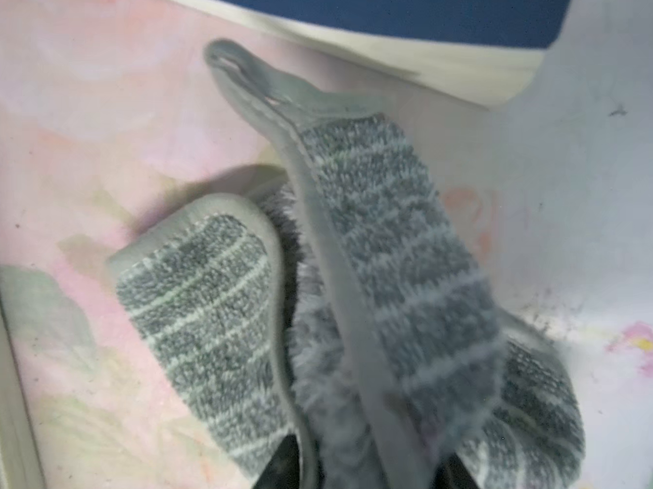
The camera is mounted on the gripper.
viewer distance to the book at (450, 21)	8.6 centimetres
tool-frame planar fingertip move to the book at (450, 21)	2.5 centimetres to the right / 10.0 centimetres up
